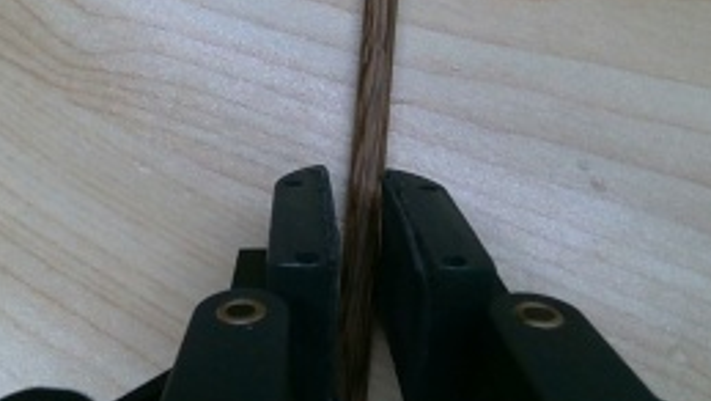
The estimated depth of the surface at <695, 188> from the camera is 0.13 m.
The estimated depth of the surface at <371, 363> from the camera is 0.09 m.
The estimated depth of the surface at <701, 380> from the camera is 0.12 m.
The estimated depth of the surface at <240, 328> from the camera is 0.07 m.
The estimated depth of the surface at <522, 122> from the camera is 0.12 m.
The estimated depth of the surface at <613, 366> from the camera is 0.06 m.
